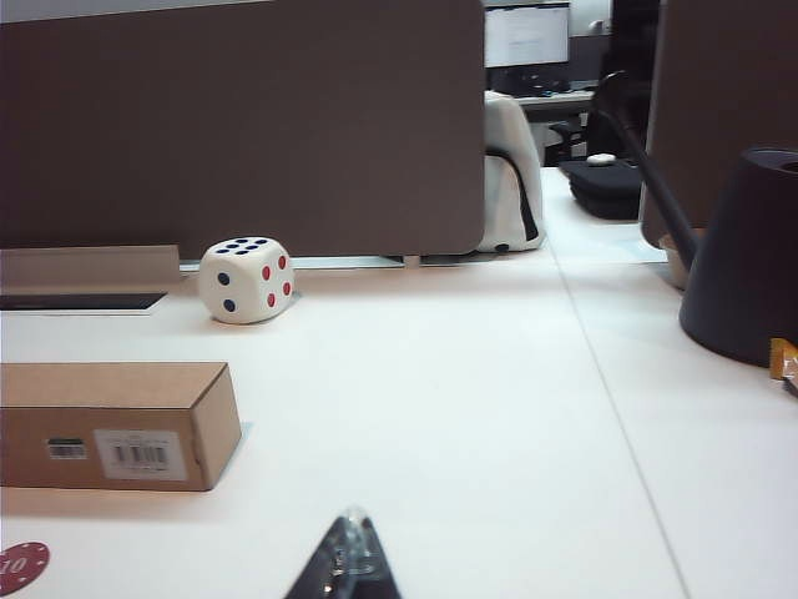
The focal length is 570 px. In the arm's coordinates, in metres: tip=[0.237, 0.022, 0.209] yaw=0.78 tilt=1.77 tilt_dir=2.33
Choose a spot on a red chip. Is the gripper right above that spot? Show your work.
Red chip: pixel (21, 568)
Going straight down, the gripper lands: below the picture
Gap right in the picture ~ -0.234 m
Gap up in the picture ~ 0.180 m
Picture right, in the arm's axes = (cos(yaw), sin(yaw)) = (cos(0.78), sin(0.78)) = (0.711, 0.703)
Picture up, in the arm's axes = (-sin(yaw), cos(yaw)) = (-0.703, 0.711)
Move = gap right * picture right + gap up * picture up = -0.234 * (0.711, 0.703) + 0.180 * (-0.703, 0.711) = (-0.293, -0.037) m
Goal = tip + move = (0.237, 0.022) + (-0.293, -0.037) = (-0.056, -0.015) m
Distance to move = sqrt((-0.293)**2 + (-0.037)**2) = 0.295 m
Lined up (within 0.02 m)? 0.295 >= 0.02, so no
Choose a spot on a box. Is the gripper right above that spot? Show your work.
Box: pixel (116, 426)
Going straight down, the gripper lands: below the picture
Gap right in the picture ~ -0.196 m
Gap up in the picture ~ 0.247 m
Picture right, in the arm's axes = (cos(yaw), sin(yaw)) = (cos(0.78), sin(0.78)) = (0.711, 0.703)
Picture up, in the arm's axes = (-sin(yaw), cos(yaw)) = (-0.703, 0.711)
Move = gap right * picture right + gap up * picture up = -0.196 * (0.711, 0.703) + 0.247 * (-0.703, 0.711) = (-0.313, 0.038) m
Goal = tip + move = (0.237, 0.022) + (-0.313, 0.038) = (-0.076, 0.060) m
Distance to move = sqrt((-0.313)**2 + 0.038**2) = 0.315 m
Lined up (within 0.02 m)? 0.315 >= 0.02, so no
